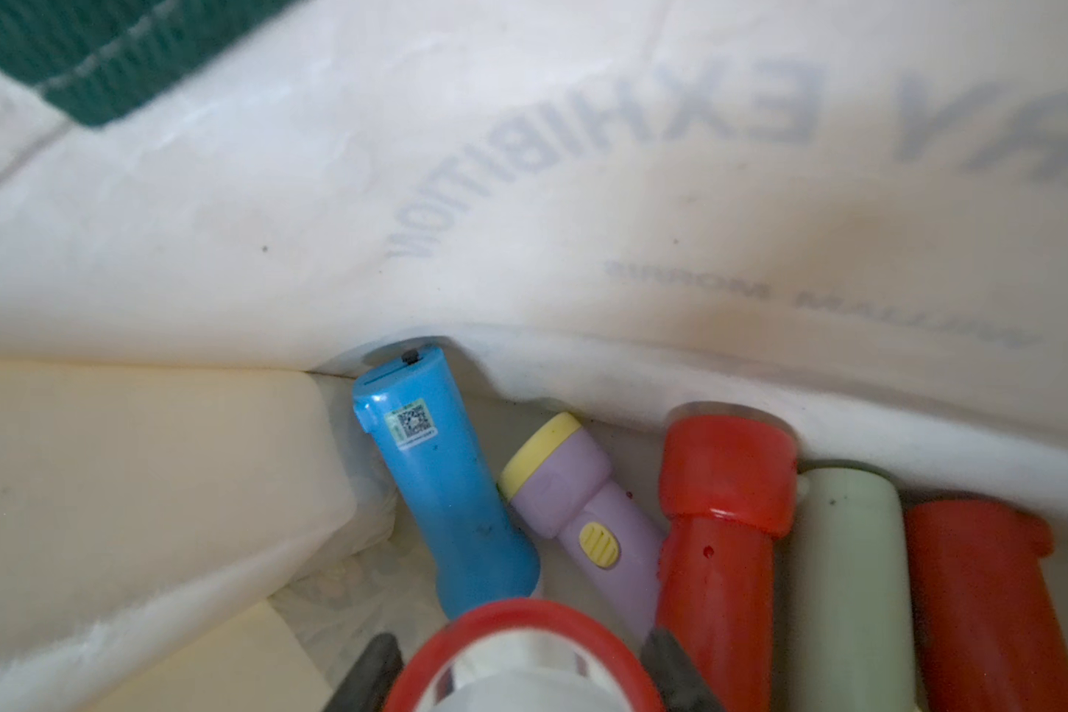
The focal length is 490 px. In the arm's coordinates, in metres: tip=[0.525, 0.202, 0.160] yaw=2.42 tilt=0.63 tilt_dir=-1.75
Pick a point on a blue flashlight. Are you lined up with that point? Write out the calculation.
Blue flashlight: at (409, 408)
Where the gripper would land if lowered straight down: (525, 661)
Gap right in the image ≈ -0.065 m
Gap up in the image ≈ 0.047 m
Image right, in the arm's axes = (cos(yaw), sin(yaw)) = (cos(2.42), sin(2.42)) = (-0.751, 0.661)
Image up, in the arm's axes = (-sin(yaw), cos(yaw)) = (-0.661, -0.751)
Move = gap right · image right + gap up · image up = -0.065 · (-0.751, 0.661) + 0.047 · (-0.661, -0.751) = (0.018, -0.078) m
Goal = tip + move = (0.525, 0.202) + (0.018, -0.078) = (0.543, 0.124) m
Distance to move = √(0.018² + (-0.078)²) = 0.080 m
Lined up (within 0.02 m)? 0.080 ≥ 0.02, so no
